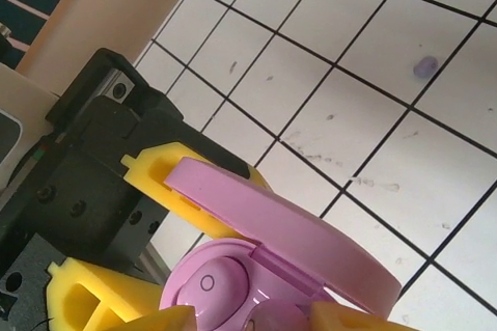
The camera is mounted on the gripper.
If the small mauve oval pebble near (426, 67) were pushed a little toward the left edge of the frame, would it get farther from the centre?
No.

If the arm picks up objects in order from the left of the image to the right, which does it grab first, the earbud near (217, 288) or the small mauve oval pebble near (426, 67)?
The earbud.

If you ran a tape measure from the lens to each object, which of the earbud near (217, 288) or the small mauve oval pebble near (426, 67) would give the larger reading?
The small mauve oval pebble.

